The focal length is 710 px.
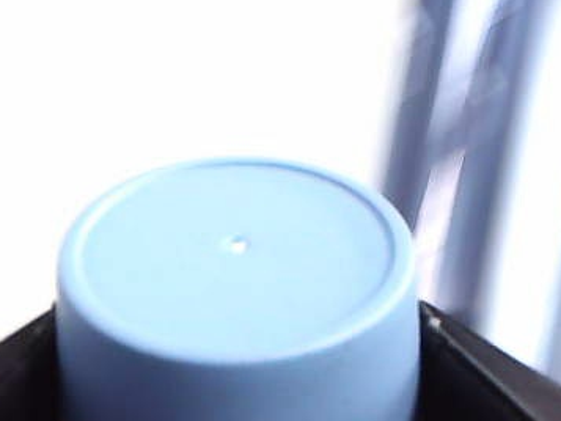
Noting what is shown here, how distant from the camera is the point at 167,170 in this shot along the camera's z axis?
0.12 metres

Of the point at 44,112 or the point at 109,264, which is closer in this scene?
the point at 109,264

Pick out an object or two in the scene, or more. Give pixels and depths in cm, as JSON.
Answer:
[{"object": "pale blue cup", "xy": [241, 341], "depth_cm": 9.5}]

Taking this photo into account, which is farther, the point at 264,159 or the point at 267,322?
the point at 264,159

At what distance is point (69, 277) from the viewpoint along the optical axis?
10.2 cm

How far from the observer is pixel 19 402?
104 millimetres

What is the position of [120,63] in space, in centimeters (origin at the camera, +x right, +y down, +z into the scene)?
(-17.8, -16.4, 77.9)

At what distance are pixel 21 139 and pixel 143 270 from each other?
2.168 feet

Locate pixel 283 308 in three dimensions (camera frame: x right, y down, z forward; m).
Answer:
(0.000, 0.014, 0.100)

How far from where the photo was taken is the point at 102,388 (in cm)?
9.9

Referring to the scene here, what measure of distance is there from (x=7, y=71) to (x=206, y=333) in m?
0.67

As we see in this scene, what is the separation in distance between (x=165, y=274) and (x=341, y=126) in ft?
3.21

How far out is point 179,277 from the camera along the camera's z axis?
0.10 meters

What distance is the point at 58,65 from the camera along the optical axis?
72.7cm

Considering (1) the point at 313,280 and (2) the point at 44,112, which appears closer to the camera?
(1) the point at 313,280

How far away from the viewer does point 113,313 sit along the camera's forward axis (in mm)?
97

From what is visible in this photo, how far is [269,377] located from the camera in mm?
93
